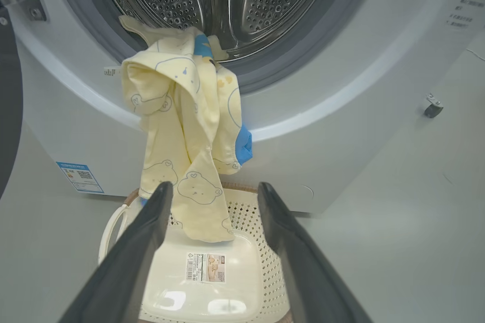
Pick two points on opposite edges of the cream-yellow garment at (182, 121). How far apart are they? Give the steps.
Physical size ~ 35.9 cm
Edges: (169, 35), (201, 240)
Apparent size = sqrt((201 - 169)**2 + (240 - 35)**2) = 207 px
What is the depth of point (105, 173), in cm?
44.9
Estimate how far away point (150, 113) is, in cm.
29.7
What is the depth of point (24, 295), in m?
0.406
